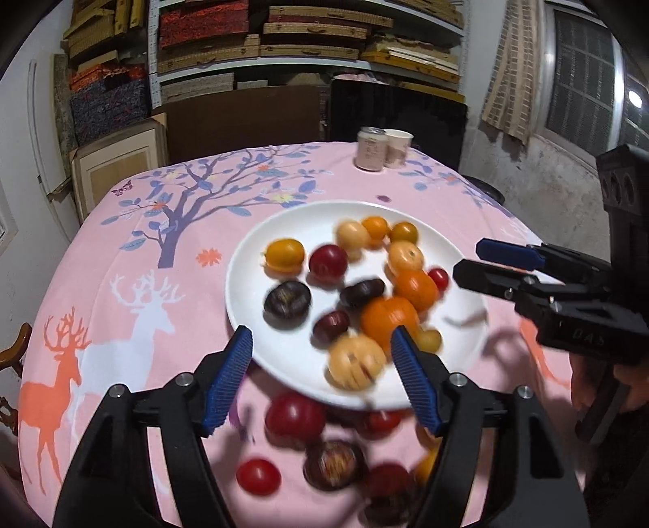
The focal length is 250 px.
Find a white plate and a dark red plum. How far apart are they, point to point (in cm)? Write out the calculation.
White plate: pixel (252, 260), depth ≈ 24.6 cm
Dark red plum: pixel (331, 325), depth ≈ 18.5 cm
Difference in the image plane ≈ 9.3 cm
Depth difference = 24.6 - 18.5 = 6.1 cm
Distance = sqrt(difference in the image plane^2 + depth difference^2) = sqrt(9.3^2 + 6.1^2) = 11.1 cm
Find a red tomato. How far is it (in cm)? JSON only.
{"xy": [257, 475], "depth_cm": 10.9}
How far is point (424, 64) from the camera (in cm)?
102.9
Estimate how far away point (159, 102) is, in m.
0.876
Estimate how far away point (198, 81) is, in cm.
89.3
